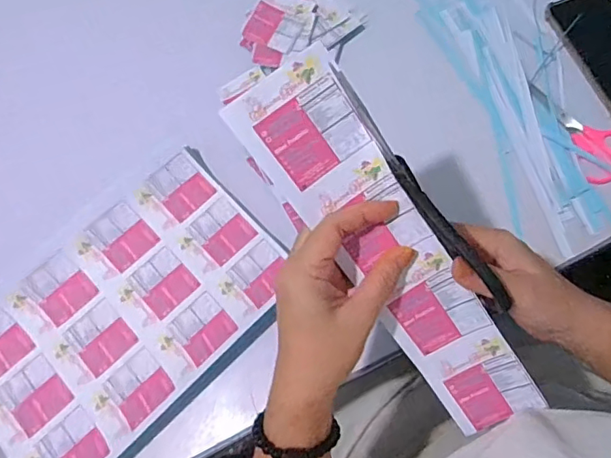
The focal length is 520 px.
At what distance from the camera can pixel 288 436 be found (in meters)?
0.335

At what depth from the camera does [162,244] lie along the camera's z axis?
1.806 feet

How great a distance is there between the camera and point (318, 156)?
33.7 centimetres

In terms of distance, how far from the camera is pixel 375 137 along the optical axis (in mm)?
335

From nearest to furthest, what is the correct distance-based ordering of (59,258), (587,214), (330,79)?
(330,79)
(587,214)
(59,258)

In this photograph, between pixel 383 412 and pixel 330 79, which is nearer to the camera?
pixel 330 79

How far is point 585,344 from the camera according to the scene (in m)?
0.346

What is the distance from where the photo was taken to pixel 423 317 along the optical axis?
0.359 metres

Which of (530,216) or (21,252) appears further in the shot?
(21,252)

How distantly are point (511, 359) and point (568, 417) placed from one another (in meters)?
0.057

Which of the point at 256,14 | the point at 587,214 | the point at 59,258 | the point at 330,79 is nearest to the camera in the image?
the point at 330,79

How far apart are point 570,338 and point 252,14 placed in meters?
0.488

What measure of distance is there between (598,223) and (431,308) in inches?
9.70

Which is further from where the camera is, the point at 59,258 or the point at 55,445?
the point at 59,258

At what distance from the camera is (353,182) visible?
342 mm

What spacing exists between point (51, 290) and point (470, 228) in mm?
408

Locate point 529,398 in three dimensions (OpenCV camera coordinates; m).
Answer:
(0.159, 0.121, 0.352)

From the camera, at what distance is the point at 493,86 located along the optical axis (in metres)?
0.555

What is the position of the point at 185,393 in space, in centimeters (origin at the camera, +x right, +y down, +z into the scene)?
(-10.5, 14.8, 49.2)

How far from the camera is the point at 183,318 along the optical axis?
1.710 ft

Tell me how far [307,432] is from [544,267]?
19.1 centimetres

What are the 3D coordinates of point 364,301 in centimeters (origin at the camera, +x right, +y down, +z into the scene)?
(3.9, 4.6, 33.4)

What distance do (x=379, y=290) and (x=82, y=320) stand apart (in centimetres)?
32.8
